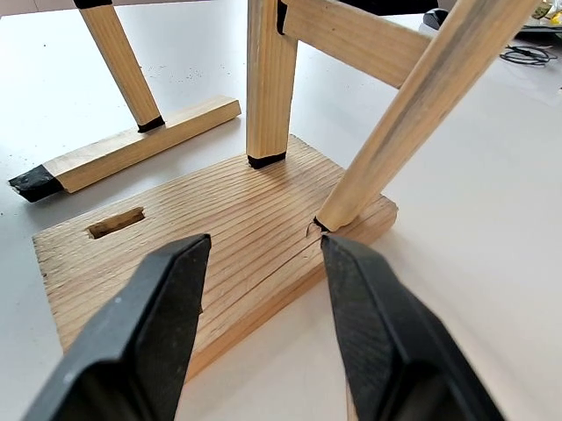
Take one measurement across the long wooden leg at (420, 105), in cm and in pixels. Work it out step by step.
True size ≈ 2.4 cm
Endpoints: (400, 89), (440, 122)
Size in pixels = √((440 − 400)² + (122 − 89)²) = 52 px
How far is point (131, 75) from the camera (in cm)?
23.1
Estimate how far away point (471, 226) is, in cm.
22.7
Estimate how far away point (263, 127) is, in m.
0.210
